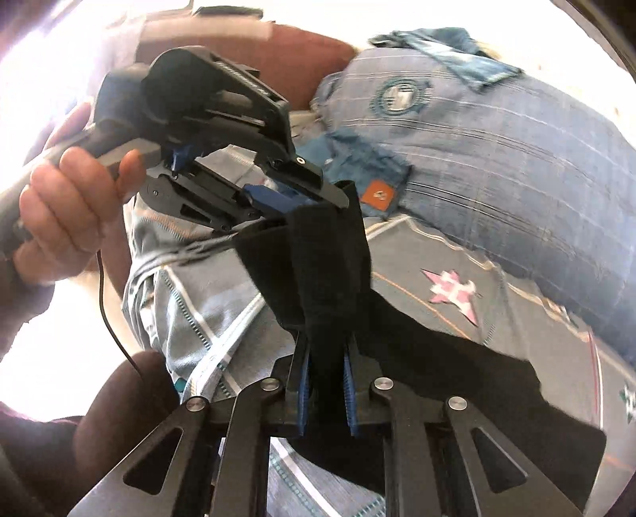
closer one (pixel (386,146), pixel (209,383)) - pixel (209,383)
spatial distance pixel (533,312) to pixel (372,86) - 59.6 centimetres
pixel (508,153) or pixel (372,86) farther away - pixel (372,86)
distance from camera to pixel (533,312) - 24.8 centimetres
